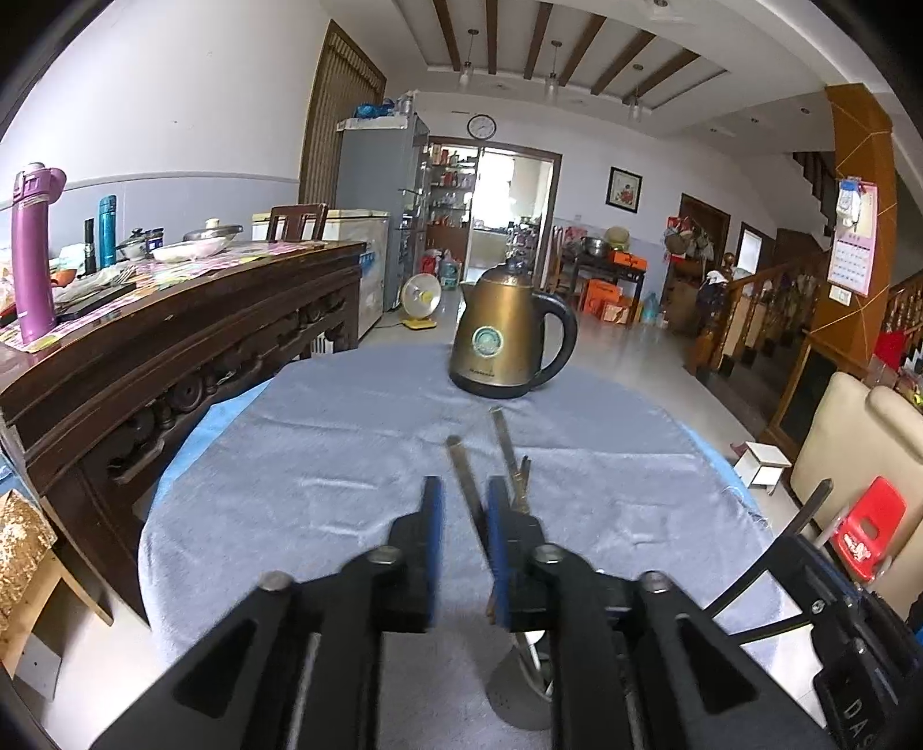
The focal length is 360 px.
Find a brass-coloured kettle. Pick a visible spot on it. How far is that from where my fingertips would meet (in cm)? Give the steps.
Where the fingertips would meet: pixel (460, 488), depth ≈ 13.1 cm
Brass-coloured kettle: pixel (498, 347), depth ≈ 56.7 cm
Ahead = object depth - fingertip depth = 56.7 - 13.1 = 43.6 cm
Right of the fingertips ≈ 6.0 cm
Down from the fingertips ≈ -11.3 cm
Total distance = √(ahead² + right² + down²) = √(43.6² + 6.0² + (-11.3)²) = 45.4 cm
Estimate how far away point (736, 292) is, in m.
2.265
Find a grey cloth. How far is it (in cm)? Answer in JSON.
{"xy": [306, 480], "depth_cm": 37.0}
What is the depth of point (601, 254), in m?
3.563
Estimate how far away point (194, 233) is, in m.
0.670
